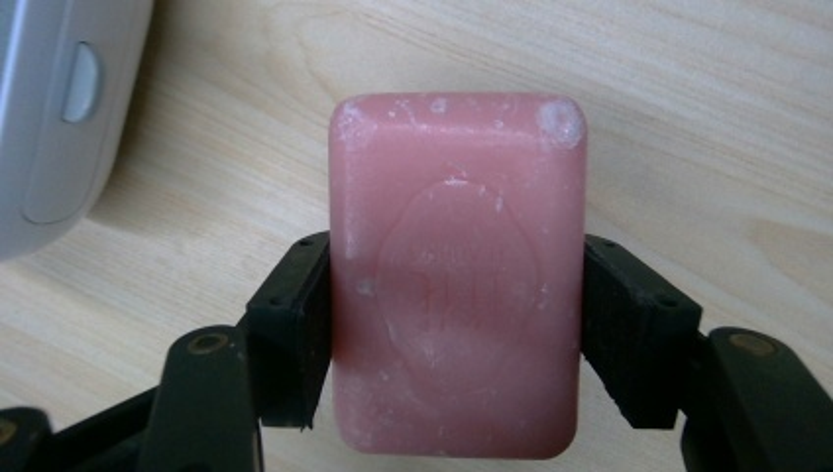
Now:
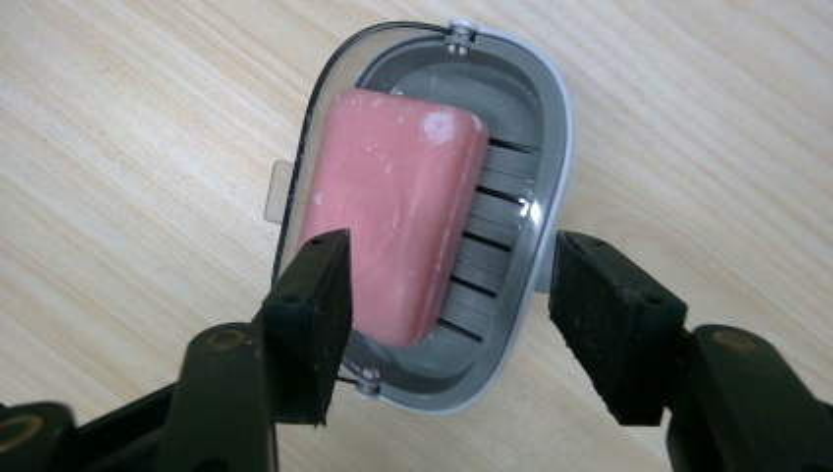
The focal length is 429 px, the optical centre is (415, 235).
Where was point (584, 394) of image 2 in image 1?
hidden
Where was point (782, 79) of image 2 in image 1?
out of view
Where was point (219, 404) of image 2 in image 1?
on the gripper
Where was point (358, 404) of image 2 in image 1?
[86, 333]
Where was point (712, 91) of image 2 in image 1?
out of view
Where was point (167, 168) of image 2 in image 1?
out of view
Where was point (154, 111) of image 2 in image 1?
out of view
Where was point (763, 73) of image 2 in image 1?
out of view
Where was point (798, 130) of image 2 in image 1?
out of view
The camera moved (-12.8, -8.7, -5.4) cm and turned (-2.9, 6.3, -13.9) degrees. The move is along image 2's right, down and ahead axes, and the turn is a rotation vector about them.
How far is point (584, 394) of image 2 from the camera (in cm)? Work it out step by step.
Same point in image 1: hidden, so can't triangulate
Estimated depth ≈ 20.1 cm
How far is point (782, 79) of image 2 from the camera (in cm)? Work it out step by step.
Same point in image 1: out of view, so can't triangulate
Estimated depth ≈ 17.5 cm
